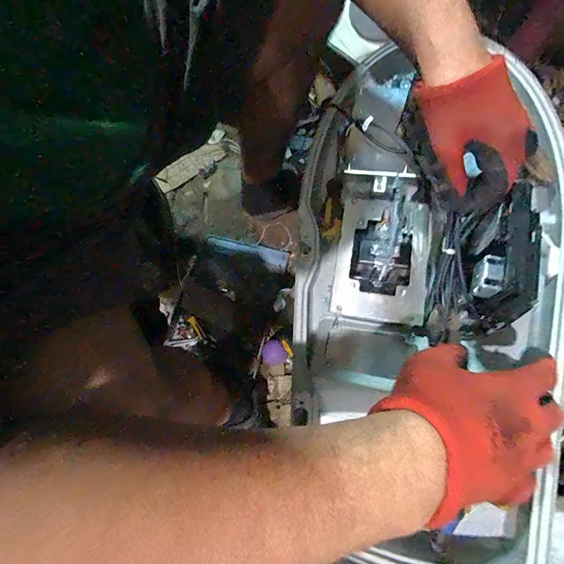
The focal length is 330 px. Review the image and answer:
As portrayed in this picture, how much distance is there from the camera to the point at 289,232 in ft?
2.690

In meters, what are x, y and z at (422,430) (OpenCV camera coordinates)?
(0.078, 0.083, 0.182)

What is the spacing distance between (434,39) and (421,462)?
300 millimetres

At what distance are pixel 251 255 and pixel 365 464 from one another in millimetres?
660

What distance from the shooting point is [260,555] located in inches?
5.72

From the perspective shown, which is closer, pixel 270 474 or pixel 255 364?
pixel 270 474

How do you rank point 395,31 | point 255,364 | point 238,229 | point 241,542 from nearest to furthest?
point 241,542 → point 395,31 → point 255,364 → point 238,229

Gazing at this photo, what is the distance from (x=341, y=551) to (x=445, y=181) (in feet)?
0.939

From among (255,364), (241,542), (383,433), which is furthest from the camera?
(255,364)

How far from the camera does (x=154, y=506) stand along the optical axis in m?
0.138

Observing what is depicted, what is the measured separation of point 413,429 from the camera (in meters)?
0.182

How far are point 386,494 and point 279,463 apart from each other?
0.055 metres

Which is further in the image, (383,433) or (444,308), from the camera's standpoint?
(444,308)

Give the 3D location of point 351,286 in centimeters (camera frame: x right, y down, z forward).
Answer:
(7.7, 0.5, 35.9)

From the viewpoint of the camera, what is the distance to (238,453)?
0.542 feet

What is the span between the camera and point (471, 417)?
194mm

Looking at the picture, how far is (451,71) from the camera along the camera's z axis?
9.89 inches

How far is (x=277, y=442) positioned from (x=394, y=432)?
0.065 meters

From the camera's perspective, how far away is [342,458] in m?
0.165

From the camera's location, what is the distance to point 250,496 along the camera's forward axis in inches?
5.93

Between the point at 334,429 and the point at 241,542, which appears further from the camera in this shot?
the point at 334,429

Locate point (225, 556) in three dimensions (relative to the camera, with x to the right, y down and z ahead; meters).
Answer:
(-0.024, 0.118, 0.140)

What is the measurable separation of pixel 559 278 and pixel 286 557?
1.126ft
